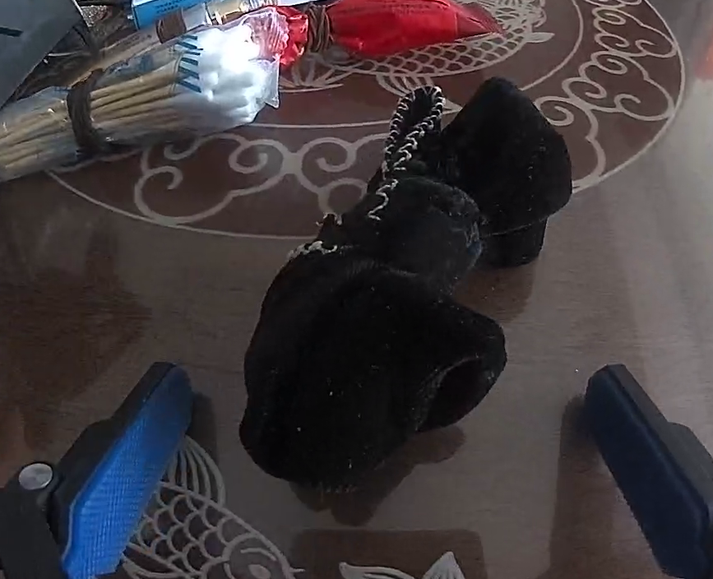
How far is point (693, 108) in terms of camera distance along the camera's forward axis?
17.7cm

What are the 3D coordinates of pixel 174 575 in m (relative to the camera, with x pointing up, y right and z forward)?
(-0.068, -0.043, 0.099)

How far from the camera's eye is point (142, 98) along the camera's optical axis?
14.9 centimetres

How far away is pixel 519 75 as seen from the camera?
189mm

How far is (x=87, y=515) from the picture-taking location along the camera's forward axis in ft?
0.224

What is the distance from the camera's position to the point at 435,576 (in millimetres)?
98

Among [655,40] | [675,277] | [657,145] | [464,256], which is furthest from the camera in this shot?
[655,40]

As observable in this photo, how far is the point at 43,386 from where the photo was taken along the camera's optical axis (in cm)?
12.5

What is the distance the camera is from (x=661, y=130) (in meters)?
0.169

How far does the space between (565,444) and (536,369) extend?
0.069ft

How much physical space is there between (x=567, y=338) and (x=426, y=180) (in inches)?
2.24

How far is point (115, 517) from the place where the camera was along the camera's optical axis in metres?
0.078

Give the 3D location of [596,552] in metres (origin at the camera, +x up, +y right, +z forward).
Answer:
(-0.063, 0.054, 0.097)

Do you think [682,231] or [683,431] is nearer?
[683,431]

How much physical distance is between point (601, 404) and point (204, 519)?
0.095m

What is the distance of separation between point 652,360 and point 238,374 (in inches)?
4.35

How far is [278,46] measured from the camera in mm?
168

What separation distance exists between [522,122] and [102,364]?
0.130 metres

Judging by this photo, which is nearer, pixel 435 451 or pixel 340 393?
pixel 340 393

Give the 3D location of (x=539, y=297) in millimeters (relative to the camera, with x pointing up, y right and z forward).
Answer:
(-3, 50, 134)

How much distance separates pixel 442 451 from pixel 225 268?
79 millimetres

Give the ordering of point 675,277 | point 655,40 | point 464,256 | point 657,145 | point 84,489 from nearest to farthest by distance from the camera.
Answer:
point 84,489 → point 464,256 → point 675,277 → point 657,145 → point 655,40

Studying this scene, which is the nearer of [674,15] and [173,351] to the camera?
[173,351]
